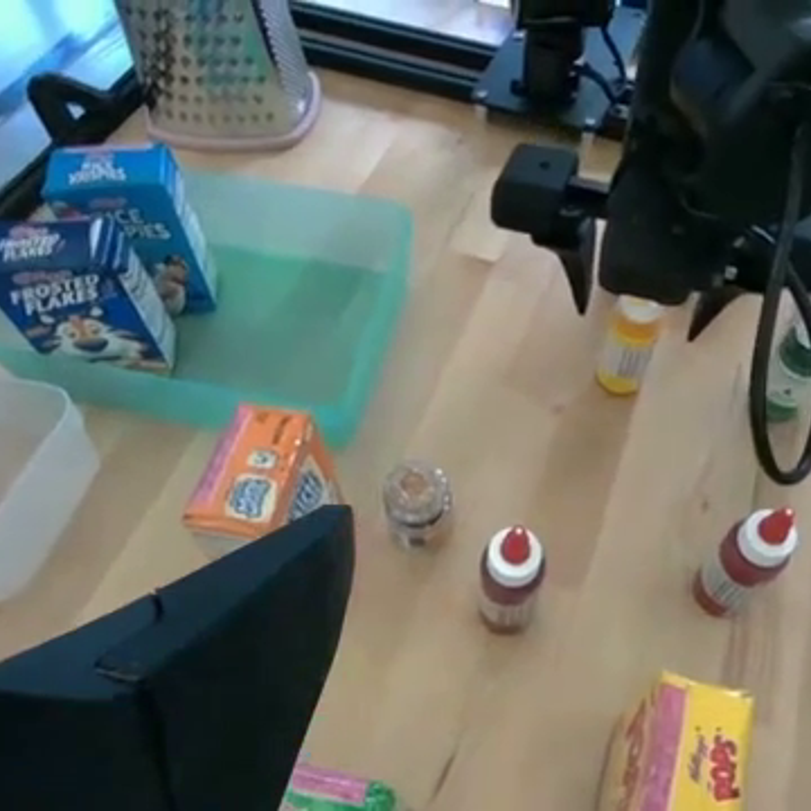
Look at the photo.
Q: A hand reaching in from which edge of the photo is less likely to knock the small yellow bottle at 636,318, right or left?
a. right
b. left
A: b.
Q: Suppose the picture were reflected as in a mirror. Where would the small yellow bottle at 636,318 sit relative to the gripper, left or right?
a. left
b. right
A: a.
